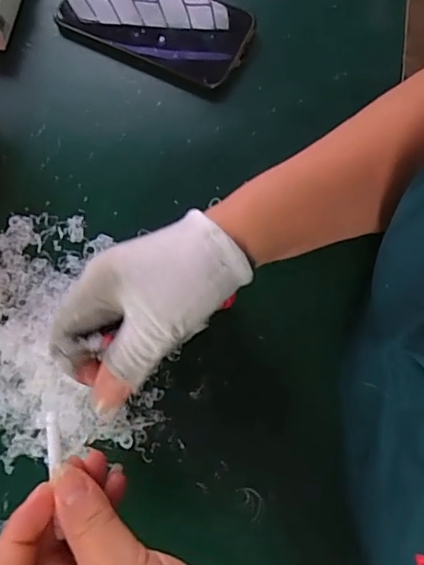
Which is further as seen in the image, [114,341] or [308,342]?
[308,342]

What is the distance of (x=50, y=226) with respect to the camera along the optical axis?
15.66 inches

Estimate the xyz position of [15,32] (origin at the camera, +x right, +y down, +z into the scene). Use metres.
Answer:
(-0.168, -0.215, 0.441)

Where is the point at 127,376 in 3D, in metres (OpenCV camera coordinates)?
(-0.044, 0.049, 0.283)

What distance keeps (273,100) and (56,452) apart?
0.297 meters

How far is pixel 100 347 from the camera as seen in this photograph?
0.942ft

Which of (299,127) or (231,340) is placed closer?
(231,340)

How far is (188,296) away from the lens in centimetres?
28.0

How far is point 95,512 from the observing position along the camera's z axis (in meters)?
0.257

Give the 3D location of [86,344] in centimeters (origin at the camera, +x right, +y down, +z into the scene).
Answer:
(-6.6, 3.2, 28.6)

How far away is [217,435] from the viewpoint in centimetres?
36.2

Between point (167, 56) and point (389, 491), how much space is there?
1.129 feet

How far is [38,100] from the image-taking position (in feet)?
1.399

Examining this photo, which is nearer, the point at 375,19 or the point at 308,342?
the point at 308,342

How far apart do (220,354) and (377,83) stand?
248 millimetres

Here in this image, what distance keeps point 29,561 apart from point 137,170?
0.267m

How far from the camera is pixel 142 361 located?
0.282 m

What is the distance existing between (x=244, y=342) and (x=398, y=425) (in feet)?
0.493

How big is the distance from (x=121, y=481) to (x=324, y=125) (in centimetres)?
29.3

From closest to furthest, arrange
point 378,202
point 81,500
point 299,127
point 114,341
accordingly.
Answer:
point 81,500 → point 114,341 → point 378,202 → point 299,127

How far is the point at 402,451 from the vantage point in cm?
22.8

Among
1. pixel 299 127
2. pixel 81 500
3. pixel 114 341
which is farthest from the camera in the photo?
pixel 299 127

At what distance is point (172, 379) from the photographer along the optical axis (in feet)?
1.203
